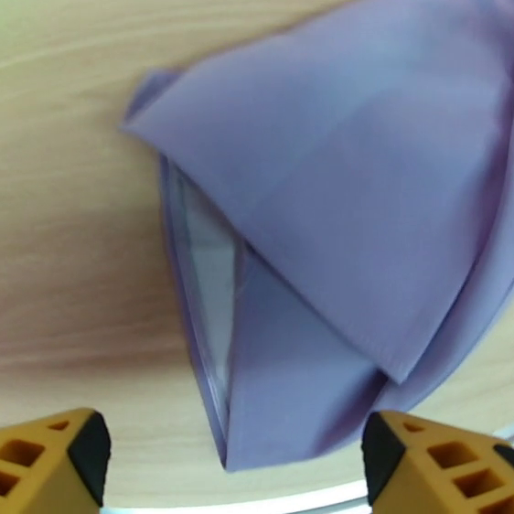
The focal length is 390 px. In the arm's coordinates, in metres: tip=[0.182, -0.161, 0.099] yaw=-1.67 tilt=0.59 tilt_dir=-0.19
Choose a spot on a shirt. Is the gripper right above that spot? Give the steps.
Shirt: pixel (373, 214)
Spot straight below the gripper: (225, 362)
Offset right in the picture ≈ 0.073 m
Offset up in the picture ≈ 0.073 m
Picture right, in the arm's axes = (cos(yaw), sin(yaw)) = (cos(-1.67), sin(-1.67)) = (-0.099, -0.995)
Picture up, in the arm's axes = (-sin(yaw), cos(yaw)) = (0.995, -0.099)
Move = offset right × picture right + offset up × picture up = 0.073 × (-0.099, -0.995) + 0.073 × (0.995, -0.099) = (0.065, -0.080) m
New position = tip + move = (0.182, -0.161) + (0.065, -0.080) = (0.247, -0.241) m
Length of the move = √(0.065² + (-0.080)²) = 0.103 m
Lined up (within 0.02 m)? 0.103 ≥ 0.02, so no
